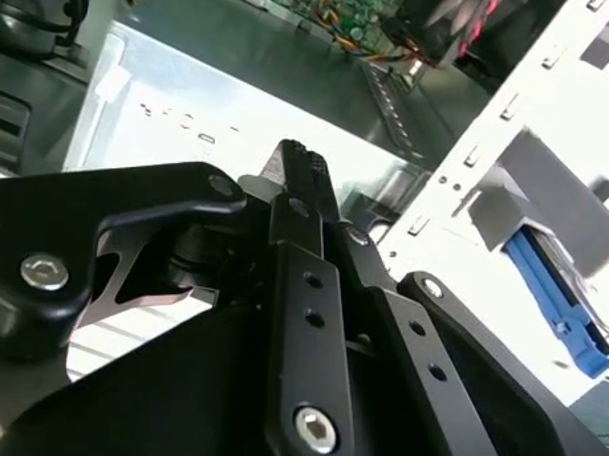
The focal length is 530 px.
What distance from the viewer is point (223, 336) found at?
8.2 centimetres

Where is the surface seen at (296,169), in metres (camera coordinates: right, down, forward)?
(-0.002, -0.017, 0.146)

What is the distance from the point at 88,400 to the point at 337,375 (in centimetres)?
3.4

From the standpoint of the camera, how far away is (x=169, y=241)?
106 mm

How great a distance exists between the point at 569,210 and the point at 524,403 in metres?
0.257

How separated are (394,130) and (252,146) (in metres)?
0.073

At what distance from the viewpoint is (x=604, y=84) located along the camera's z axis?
0.368 m

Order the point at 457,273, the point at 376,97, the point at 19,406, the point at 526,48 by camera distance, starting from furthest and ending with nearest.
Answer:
the point at 457,273 > the point at 376,97 > the point at 526,48 > the point at 19,406

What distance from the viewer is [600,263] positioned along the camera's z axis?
0.280 metres

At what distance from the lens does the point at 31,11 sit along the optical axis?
31.9cm

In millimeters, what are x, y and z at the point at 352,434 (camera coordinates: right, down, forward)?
(6, 26, 68)

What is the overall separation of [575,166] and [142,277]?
381 millimetres

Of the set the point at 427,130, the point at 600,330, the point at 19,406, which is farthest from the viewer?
the point at 600,330

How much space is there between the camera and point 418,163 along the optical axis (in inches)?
8.93

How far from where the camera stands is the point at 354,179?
22.9cm

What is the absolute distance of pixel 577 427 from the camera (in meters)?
0.095

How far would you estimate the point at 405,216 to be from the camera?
0.733 ft

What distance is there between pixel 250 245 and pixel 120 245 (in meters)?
0.029

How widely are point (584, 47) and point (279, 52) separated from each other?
0.138 metres

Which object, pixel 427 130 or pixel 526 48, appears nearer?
pixel 526 48

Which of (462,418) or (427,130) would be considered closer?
(462,418)

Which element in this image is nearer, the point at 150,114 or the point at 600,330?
the point at 150,114

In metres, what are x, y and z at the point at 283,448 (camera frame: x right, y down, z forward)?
(-0.003, 0.025, 0.061)
